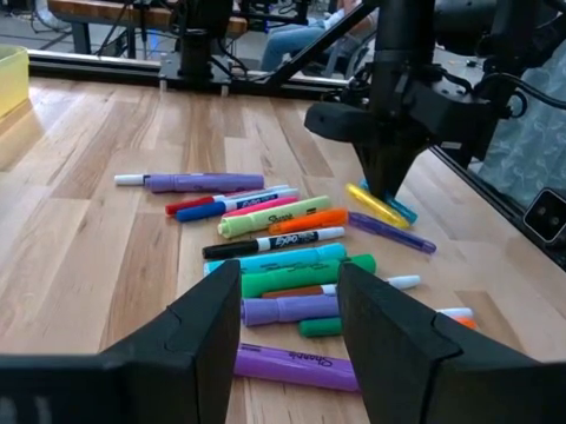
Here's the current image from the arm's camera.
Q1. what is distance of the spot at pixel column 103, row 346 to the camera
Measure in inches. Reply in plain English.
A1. Along the camera's viewing axis, the spot at pixel column 103, row 346 is 9.2 in out.

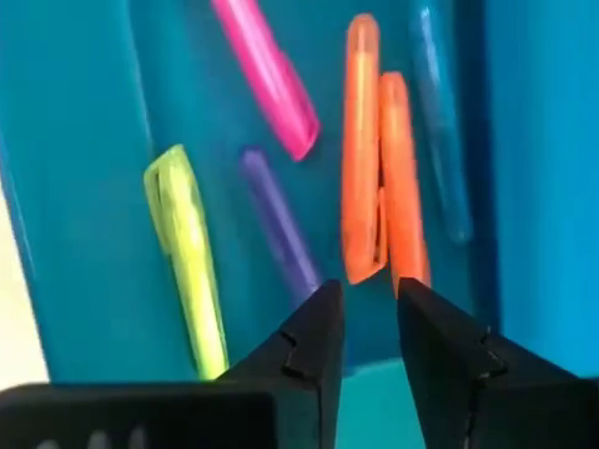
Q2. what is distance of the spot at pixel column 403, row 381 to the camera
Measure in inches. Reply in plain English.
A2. Along the camera's viewing axis, the spot at pixel column 403, row 381 is 6.0 in out.

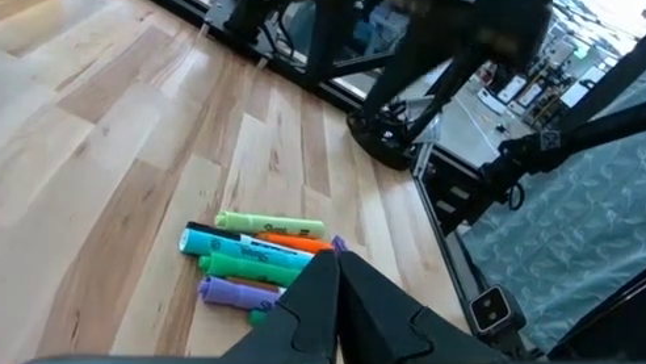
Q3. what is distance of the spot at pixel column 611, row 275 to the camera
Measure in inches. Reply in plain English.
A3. Along the camera's viewing axis, the spot at pixel column 611, row 275 is 87.1 in out.

